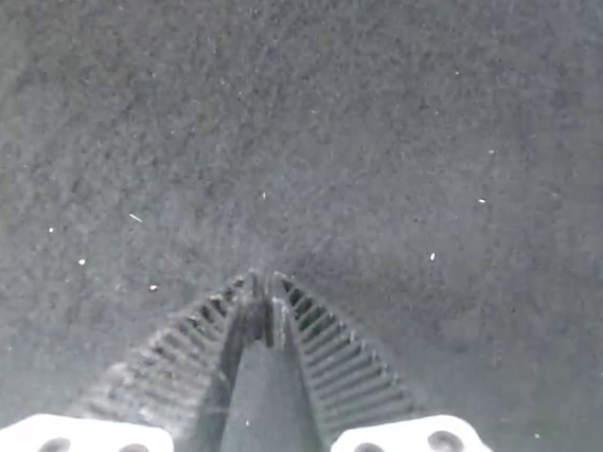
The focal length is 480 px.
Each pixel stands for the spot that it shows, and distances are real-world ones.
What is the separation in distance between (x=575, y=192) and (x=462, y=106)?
1.59 inches

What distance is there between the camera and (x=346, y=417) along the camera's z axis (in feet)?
0.28

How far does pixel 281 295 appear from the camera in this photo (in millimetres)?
117

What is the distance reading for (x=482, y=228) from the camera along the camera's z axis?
0.14m

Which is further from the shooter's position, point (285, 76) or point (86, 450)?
point (285, 76)

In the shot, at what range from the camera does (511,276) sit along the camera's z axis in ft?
0.46

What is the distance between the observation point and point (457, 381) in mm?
137

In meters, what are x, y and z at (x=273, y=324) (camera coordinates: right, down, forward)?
(-0.007, 0.025, 0.121)

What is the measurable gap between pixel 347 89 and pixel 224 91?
37 mm

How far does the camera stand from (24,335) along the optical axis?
0.14 metres

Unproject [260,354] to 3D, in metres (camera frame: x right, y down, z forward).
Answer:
(-0.011, 0.035, 0.133)

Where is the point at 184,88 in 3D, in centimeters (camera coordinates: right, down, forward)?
(-3.5, -4.2, 14.4)

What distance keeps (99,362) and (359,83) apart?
112 millimetres

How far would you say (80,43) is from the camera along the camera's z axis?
14.6cm

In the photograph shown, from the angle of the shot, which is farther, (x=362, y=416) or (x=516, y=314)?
(x=516, y=314)

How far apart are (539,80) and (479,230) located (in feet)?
0.16

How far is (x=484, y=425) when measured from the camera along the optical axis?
0.447 ft

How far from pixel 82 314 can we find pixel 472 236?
116mm

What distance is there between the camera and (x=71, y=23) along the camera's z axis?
0.481 feet

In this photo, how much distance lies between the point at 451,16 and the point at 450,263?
7.3 centimetres
